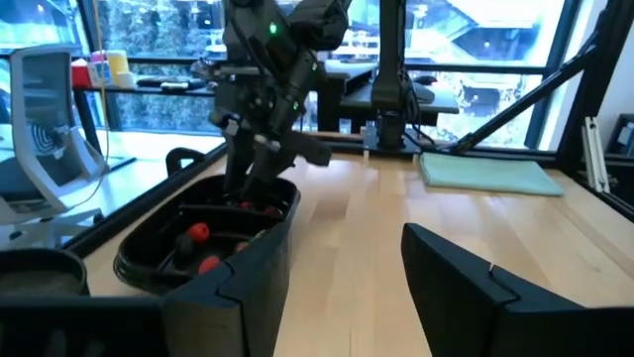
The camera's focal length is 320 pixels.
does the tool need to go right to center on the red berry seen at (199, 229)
no
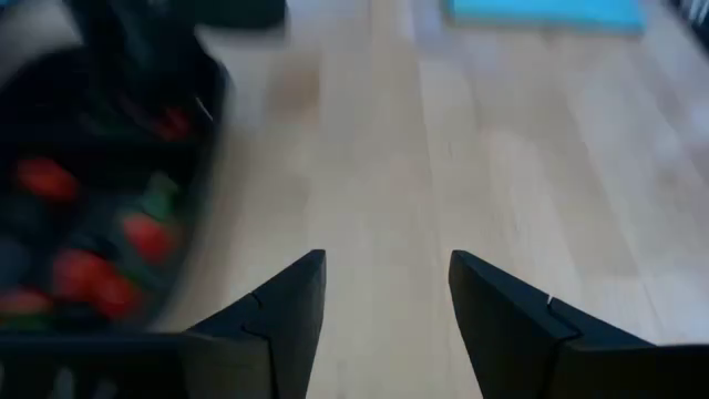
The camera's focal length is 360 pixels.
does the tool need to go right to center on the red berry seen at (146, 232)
no
